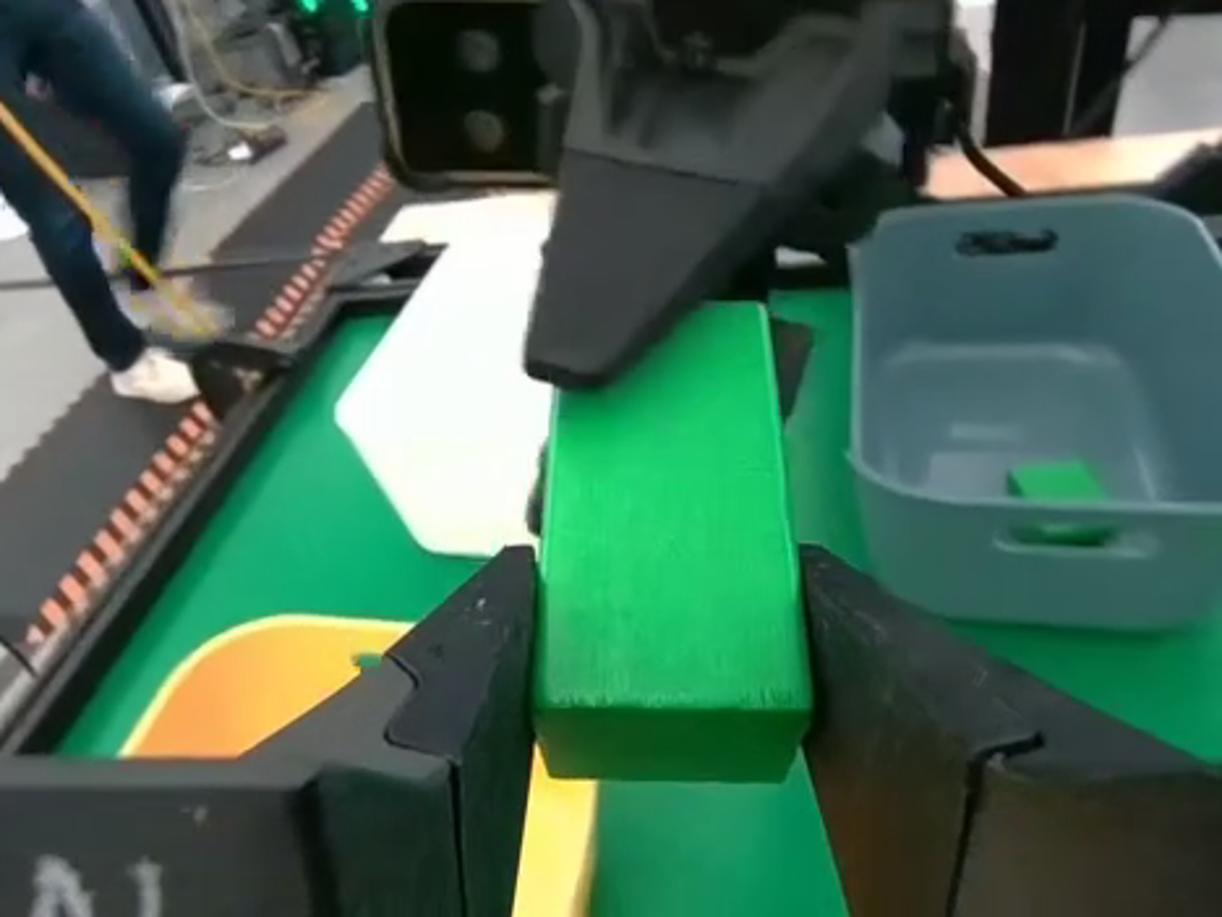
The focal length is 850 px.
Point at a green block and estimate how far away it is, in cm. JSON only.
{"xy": [669, 651], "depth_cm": 9.0}
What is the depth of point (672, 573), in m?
0.095
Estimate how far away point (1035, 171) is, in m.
0.569
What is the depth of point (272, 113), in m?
3.798
